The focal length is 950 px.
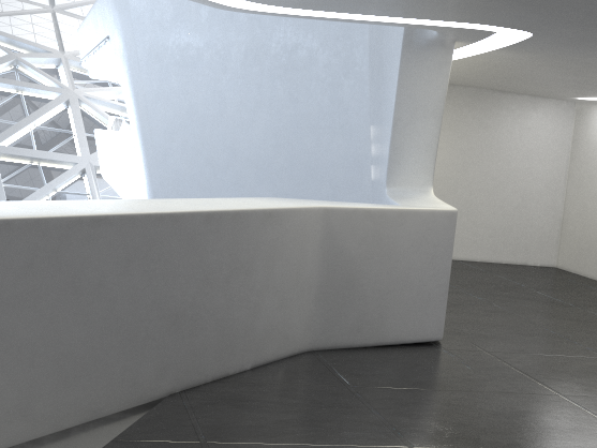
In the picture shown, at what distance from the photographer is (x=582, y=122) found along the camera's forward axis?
21.4 m

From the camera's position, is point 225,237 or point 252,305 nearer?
point 225,237

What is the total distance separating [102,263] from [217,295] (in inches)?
69.4

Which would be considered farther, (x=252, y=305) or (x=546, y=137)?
(x=546, y=137)

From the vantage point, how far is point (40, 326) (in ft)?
23.1

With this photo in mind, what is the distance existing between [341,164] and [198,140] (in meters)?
4.51

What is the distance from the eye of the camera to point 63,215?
7.11m

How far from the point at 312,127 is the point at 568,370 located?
7632mm

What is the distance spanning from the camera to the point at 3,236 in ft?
21.6

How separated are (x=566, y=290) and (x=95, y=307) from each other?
1270 centimetres

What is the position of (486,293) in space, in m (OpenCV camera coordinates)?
(3.32, 1.22, 16.90)

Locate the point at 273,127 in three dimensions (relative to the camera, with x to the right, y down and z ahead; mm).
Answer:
(-478, -1885, 18381)

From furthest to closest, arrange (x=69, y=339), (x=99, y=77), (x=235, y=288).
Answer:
(x=99, y=77), (x=235, y=288), (x=69, y=339)

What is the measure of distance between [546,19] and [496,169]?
39.4 ft

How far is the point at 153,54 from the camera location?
21.7m

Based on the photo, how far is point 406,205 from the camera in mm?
12495

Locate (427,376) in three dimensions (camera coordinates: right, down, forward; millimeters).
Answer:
(1393, 1650, 10372)

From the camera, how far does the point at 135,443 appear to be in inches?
288

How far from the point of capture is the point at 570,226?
21601 millimetres

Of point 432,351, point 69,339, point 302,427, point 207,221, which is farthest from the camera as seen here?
point 432,351

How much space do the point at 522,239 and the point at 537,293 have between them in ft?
14.2

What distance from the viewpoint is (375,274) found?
11.4 m

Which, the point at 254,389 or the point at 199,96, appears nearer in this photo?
the point at 254,389
